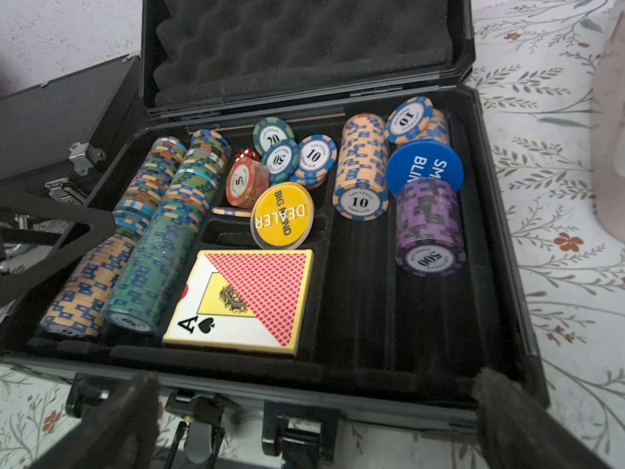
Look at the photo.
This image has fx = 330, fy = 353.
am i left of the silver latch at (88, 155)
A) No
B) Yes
A) No
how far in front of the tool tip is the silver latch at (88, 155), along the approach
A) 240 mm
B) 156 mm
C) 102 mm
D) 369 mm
A) 240 mm
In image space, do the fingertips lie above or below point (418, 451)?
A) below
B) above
B) above
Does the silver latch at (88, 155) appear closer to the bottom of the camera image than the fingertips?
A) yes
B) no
B) no
